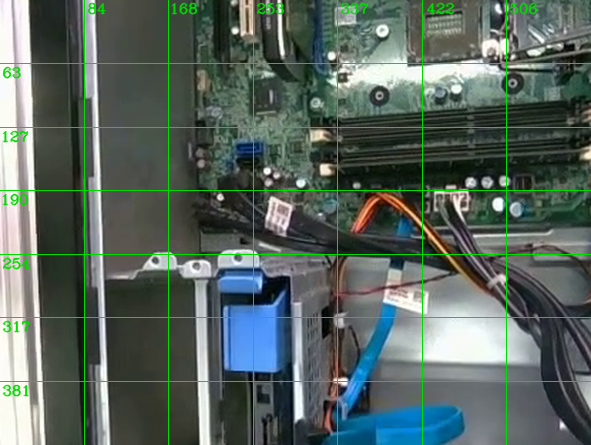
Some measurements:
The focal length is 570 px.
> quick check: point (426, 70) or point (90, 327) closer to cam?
Point (90, 327).
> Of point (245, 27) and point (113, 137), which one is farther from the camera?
Point (245, 27).
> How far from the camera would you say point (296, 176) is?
Roughly 36.3 centimetres.
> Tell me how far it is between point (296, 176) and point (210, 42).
Roughly 10.9 centimetres.
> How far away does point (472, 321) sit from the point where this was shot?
Roughly 35.3 centimetres.
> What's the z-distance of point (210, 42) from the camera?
Roughly 38.1 centimetres.
